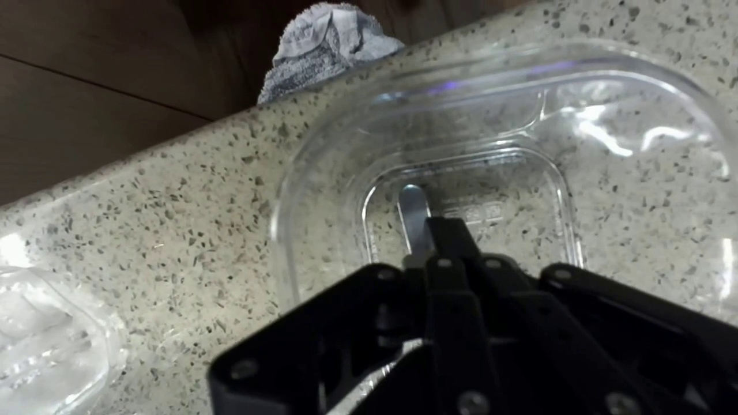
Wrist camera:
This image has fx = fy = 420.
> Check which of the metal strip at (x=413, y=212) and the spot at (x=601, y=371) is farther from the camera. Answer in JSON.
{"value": "metal strip at (x=413, y=212)"}
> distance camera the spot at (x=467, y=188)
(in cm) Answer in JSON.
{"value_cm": 19.3}
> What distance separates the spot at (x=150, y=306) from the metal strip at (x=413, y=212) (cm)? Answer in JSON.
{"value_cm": 13.4}
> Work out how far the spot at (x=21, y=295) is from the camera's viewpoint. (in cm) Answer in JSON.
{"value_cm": 19.9}
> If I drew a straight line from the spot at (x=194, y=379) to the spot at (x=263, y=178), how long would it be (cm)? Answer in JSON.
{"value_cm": 10.4}
